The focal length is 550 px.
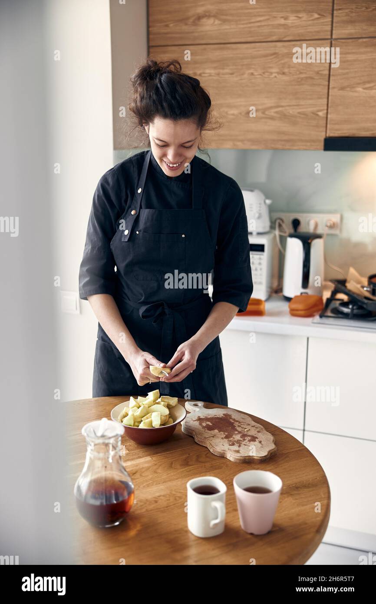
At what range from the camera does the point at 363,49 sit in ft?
6.63

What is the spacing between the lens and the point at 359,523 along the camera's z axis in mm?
2123

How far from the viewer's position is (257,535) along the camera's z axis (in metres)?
0.86

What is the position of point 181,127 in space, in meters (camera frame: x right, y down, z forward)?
(-0.02, -0.40, 1.26)

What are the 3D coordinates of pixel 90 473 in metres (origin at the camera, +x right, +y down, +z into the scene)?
(-0.15, 0.26, 0.84)

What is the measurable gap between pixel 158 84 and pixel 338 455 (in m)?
1.53

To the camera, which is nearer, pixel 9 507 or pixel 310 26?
pixel 9 507

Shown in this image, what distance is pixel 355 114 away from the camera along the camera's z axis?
6.82 feet

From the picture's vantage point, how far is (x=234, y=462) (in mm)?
1064

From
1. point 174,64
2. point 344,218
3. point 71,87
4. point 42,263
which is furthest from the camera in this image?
point 344,218

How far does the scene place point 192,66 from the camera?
88.5 inches

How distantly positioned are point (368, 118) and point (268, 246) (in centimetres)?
64

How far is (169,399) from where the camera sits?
1.20 m

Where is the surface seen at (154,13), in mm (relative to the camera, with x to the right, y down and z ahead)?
(-139, -1191, 2252)

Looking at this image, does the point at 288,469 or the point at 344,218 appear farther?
the point at 344,218

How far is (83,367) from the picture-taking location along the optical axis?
204 centimetres

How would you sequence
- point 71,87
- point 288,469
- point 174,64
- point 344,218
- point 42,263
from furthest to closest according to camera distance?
point 344,218 > point 71,87 > point 174,64 > point 288,469 > point 42,263

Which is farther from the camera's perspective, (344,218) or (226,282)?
(344,218)

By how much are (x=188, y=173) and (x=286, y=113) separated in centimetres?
88

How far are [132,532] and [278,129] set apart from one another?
1747mm

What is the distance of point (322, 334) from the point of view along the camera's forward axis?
6.66 ft

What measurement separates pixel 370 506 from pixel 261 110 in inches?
63.3

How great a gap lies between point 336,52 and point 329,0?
183mm
